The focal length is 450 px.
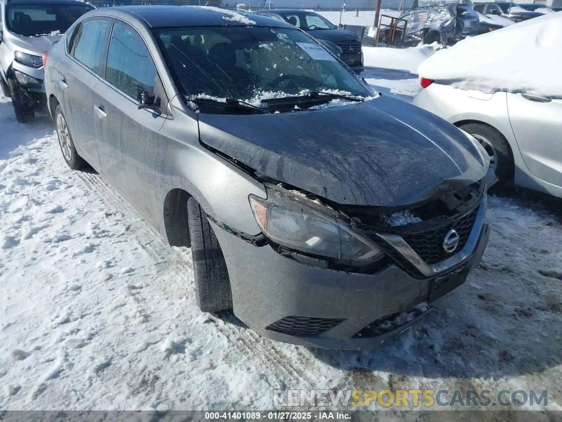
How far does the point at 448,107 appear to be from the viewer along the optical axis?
178 inches

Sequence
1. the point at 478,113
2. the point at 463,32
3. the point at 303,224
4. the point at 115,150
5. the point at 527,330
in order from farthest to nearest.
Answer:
the point at 463,32 > the point at 478,113 > the point at 115,150 > the point at 527,330 > the point at 303,224

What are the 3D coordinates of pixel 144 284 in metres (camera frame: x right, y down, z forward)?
(-0.94, 0.50, 3.06)

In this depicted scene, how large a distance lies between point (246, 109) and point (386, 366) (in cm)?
167

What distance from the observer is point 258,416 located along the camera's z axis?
2.15m

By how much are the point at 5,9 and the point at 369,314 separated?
8294mm

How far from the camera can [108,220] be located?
390cm

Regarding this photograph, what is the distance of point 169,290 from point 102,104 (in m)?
1.55

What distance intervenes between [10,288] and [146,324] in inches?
41.7

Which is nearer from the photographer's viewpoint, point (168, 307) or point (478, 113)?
point (168, 307)

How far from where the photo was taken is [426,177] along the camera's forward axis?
2.28 m

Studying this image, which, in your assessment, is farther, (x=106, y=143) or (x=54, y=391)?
(x=106, y=143)

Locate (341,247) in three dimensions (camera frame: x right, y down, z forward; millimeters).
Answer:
(276, 164, 2023)

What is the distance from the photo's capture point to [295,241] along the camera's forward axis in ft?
6.67

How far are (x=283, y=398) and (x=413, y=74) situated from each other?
11415mm

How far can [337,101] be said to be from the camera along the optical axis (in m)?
3.08

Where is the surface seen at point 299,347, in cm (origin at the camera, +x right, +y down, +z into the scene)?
(10, 79, 257)

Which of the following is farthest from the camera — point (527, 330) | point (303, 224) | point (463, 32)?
point (463, 32)

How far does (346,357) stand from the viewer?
248 centimetres

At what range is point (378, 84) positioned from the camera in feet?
34.1

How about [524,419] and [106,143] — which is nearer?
[524,419]

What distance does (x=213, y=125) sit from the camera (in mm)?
2465

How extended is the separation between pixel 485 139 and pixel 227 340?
3176mm
